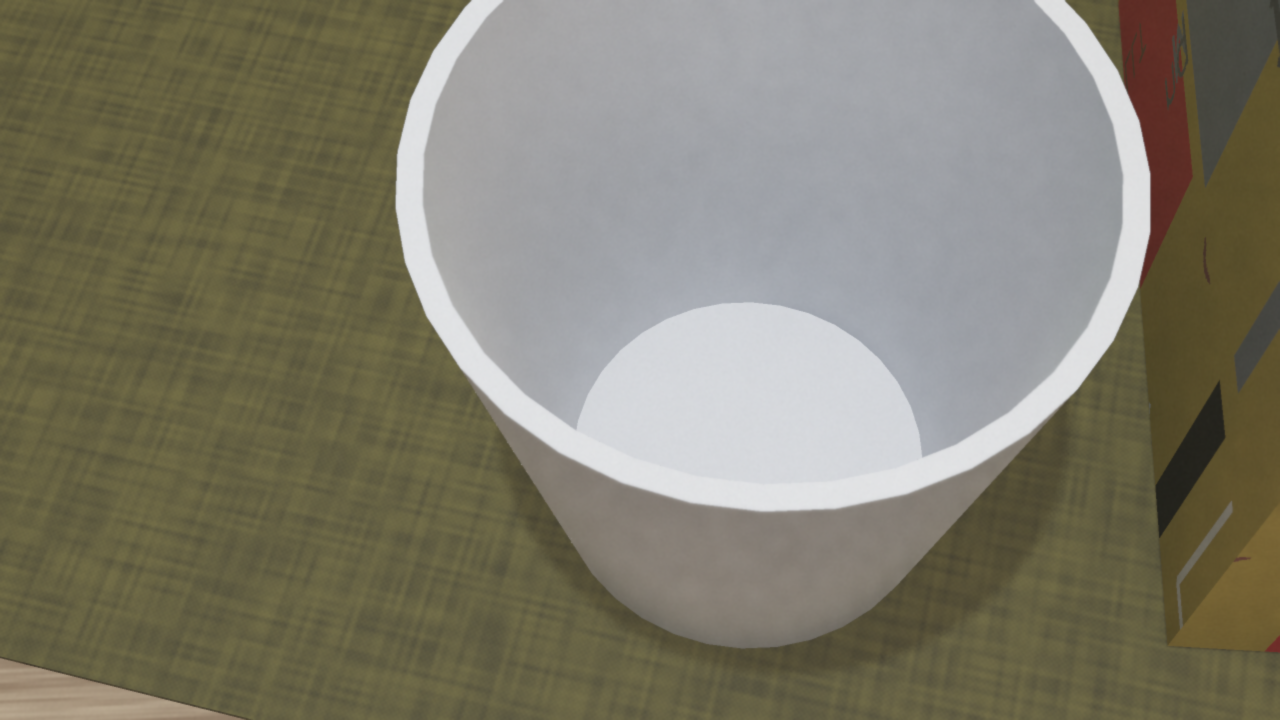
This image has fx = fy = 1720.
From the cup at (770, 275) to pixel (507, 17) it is 7.8 centimetres.
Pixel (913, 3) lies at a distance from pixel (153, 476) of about 13.8 centimetres.
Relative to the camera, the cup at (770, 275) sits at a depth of 27.3 centimetres.
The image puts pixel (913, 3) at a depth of 22.1 centimetres.
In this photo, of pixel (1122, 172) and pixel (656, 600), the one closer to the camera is pixel (1122, 172).
